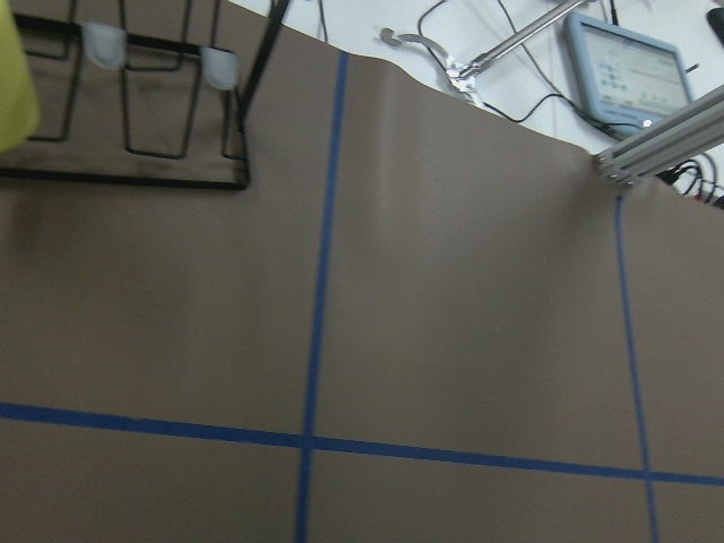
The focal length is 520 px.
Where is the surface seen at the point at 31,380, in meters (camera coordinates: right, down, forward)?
(-0.230, 0.074, 0.363)

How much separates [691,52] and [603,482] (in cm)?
99.5

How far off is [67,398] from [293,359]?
0.169 m

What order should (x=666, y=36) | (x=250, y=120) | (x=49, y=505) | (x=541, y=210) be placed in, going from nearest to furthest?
(x=49, y=505) < (x=250, y=120) < (x=541, y=210) < (x=666, y=36)

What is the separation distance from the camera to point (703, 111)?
574 mm

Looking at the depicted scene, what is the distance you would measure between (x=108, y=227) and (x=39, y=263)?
0.054 meters

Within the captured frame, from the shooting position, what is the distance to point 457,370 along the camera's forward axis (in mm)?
515

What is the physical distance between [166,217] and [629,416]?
0.536m

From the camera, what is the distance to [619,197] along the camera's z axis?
690 mm

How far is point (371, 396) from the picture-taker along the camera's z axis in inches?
18.48

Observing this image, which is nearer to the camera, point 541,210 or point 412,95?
point 412,95

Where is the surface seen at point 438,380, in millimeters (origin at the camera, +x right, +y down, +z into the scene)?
(73, 102, 503)

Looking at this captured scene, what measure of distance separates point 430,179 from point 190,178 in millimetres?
248

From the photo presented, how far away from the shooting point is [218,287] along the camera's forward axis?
43.6 centimetres

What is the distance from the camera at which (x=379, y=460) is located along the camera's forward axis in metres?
0.457

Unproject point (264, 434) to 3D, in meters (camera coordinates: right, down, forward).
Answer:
(-0.078, 0.129, 0.421)

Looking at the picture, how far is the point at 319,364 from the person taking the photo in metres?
0.456

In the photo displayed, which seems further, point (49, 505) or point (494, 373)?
point (494, 373)

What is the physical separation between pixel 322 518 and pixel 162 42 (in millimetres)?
430

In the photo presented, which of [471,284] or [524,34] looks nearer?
[471,284]

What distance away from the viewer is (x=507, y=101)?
0.820 m

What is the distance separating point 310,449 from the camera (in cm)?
43.4

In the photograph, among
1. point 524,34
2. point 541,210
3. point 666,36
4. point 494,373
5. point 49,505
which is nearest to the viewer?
point 49,505
